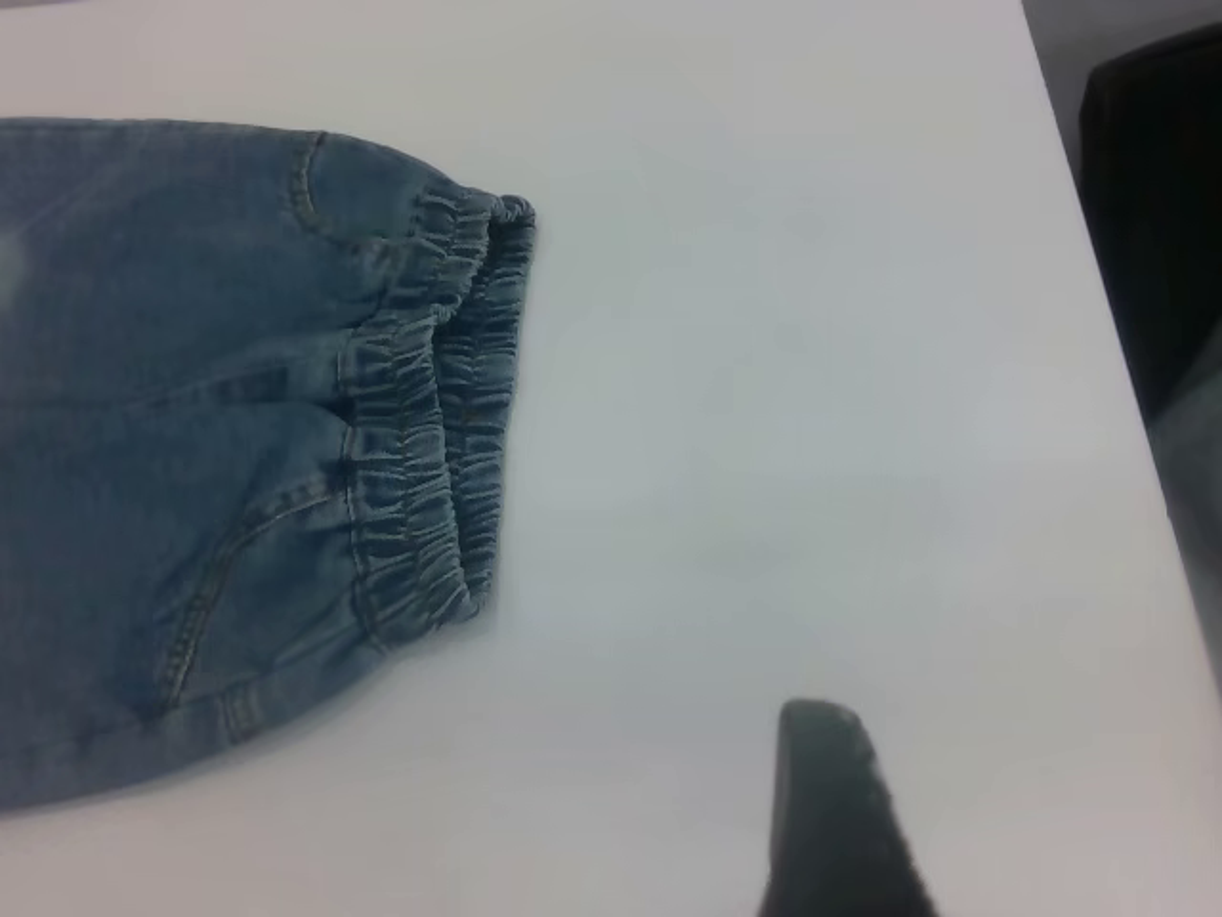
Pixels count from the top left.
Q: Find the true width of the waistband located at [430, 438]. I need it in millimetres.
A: 66 millimetres.
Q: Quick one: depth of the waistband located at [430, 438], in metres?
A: 0.482 metres.
